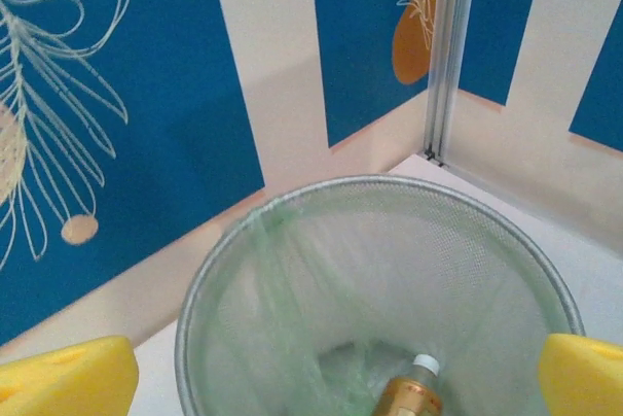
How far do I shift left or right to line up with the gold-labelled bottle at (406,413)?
Should be 7.7 centimetres to the right.
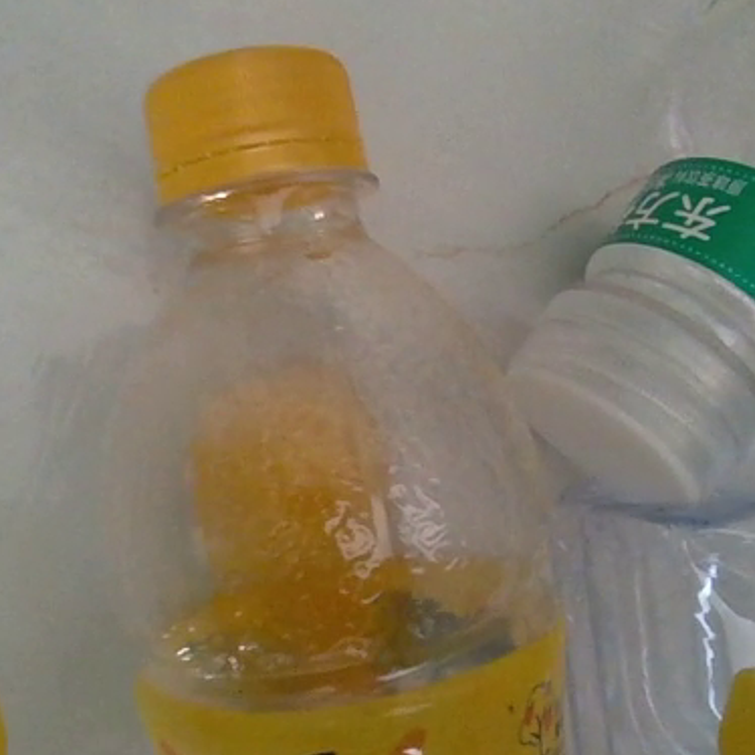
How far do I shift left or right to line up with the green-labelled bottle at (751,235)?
Should be 6.0 centimetres to the right.
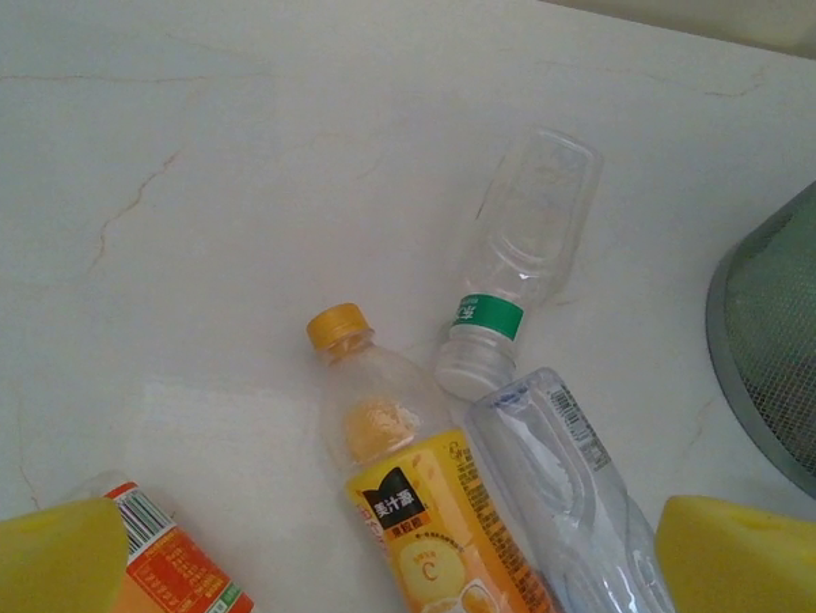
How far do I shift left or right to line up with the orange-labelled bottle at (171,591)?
Should be 9.0 centimetres to the left.
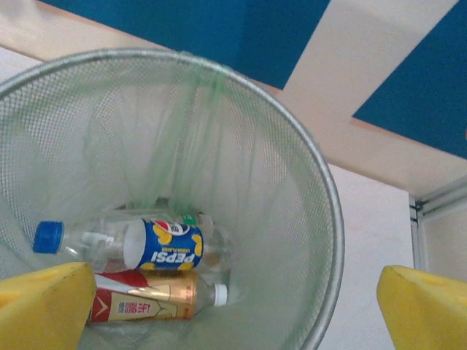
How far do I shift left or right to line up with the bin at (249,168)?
Should be 1.4 centimetres to the right.
